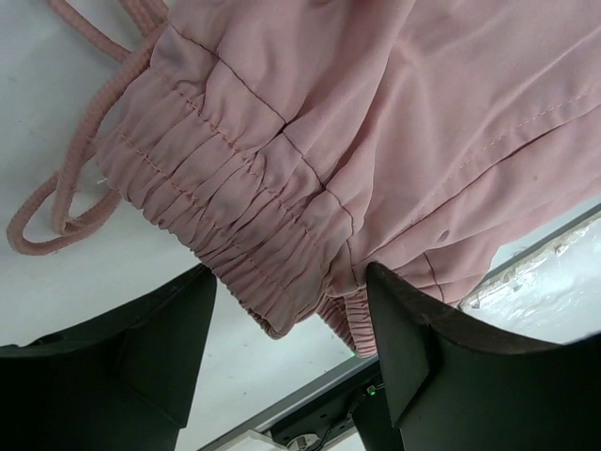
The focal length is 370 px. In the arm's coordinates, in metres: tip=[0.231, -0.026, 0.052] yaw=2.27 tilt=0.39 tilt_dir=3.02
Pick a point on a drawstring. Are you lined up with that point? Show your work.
Drawstring: pixel (146, 13)
Spot straight below the gripper: (288, 270)
Gap right in the picture ≈ -0.035 m
Gap up in the picture ≈ 0.089 m
Picture right, in the arm's axes = (cos(yaw), sin(yaw)) = (cos(2.27), sin(2.27)) = (-0.644, 0.765)
Picture up, in the arm's axes = (-sin(yaw), cos(yaw)) = (-0.765, -0.644)
Move = gap right × picture right + gap up × picture up = -0.035 × (-0.644, 0.765) + 0.089 × (-0.765, -0.644) = (-0.046, -0.084) m
Target = tip + move = (0.231, -0.026) + (-0.046, -0.084) = (0.185, -0.110) m
Length of the move = √((-0.046)² + (-0.084)²) = 0.096 m
Lined up (within 0.02 m)? 0.096 ≥ 0.02, so no
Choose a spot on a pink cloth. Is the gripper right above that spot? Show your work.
Pink cloth: pixel (310, 140)
Spot straight below the gripper: (288, 270)
Gap right in the picture ≈ 0.008 m
Gap up in the picture ≈ 0.055 m
Picture right, in the arm's axes = (cos(yaw), sin(yaw)) = (cos(2.27), sin(2.27)) = (-0.644, 0.765)
Picture up, in the arm's axes = (-sin(yaw), cos(yaw)) = (-0.765, -0.644)
Move = gap right × picture right + gap up × picture up = 0.008 × (-0.644, 0.765) + 0.055 × (-0.765, -0.644) = (-0.047, -0.029) m
Target = tip + move = (0.231, -0.026) + (-0.047, -0.029) = (0.184, -0.055) m
Length of the move = √((-0.047)² + (-0.029)²) = 0.055 m
Lined up (within 0.02 m)? 0.055 ≥ 0.02, so no
